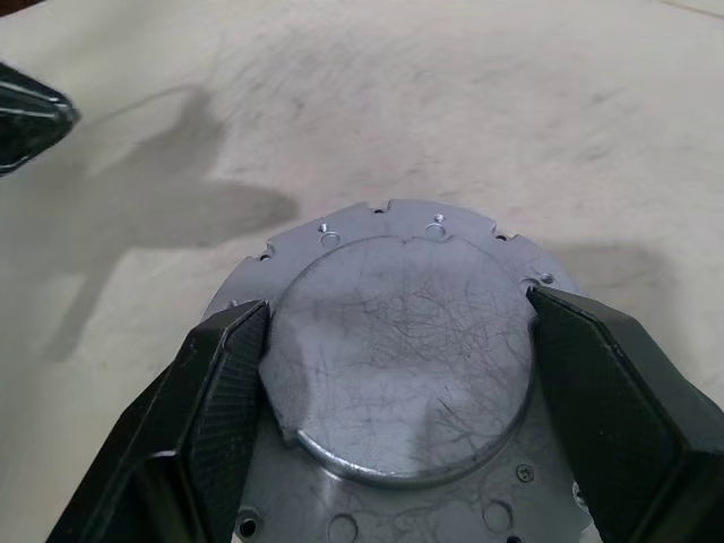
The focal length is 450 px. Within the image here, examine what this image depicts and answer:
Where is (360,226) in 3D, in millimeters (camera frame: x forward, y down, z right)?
(116, -11, 1)

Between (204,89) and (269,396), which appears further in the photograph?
(204,89)

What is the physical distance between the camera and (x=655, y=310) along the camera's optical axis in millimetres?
137

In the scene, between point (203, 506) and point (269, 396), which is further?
point (269, 396)

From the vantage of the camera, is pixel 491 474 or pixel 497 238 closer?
pixel 491 474

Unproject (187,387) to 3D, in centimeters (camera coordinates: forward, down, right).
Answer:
(6.6, 1.8, -2.6)

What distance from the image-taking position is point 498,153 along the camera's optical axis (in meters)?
0.191

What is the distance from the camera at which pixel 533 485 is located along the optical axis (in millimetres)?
79

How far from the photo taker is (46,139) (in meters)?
0.104

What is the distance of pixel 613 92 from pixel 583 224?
0.080 meters

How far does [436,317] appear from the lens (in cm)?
9.7

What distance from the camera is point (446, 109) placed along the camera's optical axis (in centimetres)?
21.5

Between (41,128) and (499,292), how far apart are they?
0.113m

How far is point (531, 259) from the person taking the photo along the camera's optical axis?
110 millimetres

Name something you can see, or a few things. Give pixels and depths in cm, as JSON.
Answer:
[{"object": "lid", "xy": [402, 356], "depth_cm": 9.2}]

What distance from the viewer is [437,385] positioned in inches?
3.43

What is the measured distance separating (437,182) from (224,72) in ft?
0.557

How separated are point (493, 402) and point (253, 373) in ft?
0.154
